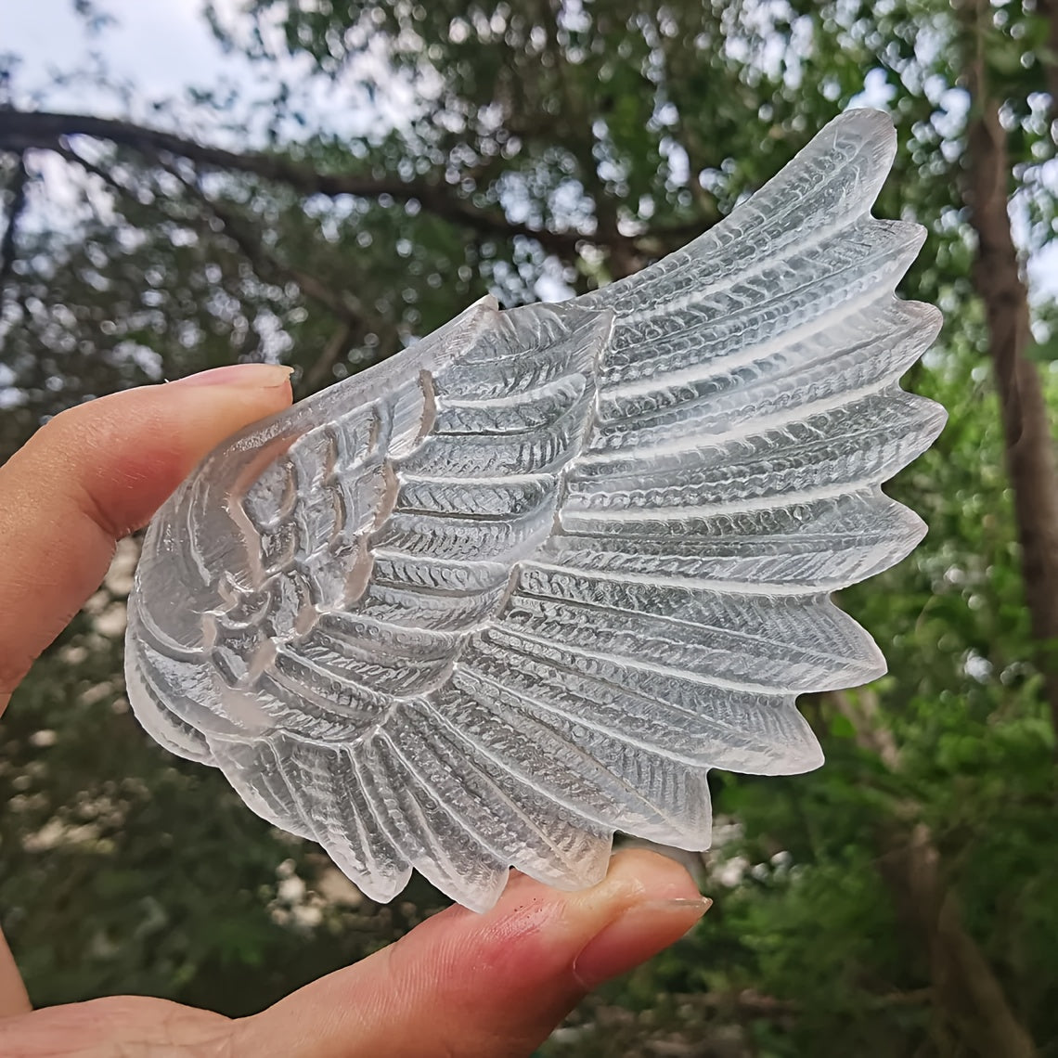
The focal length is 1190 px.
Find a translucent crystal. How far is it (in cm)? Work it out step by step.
Location: (558, 554)
Endpoints: (227, 770), (926, 307)
Size in pixels = √((926 − 227)² + (770 − 307)²) = 838 px
Actual size ≈ 8.4 cm
Distance from the camera = focal length × actual size / size in pixels = 1190 × 8.4 / 838 = 11.9 cm
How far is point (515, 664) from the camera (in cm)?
12.1
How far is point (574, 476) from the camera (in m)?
0.12
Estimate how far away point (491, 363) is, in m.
0.12
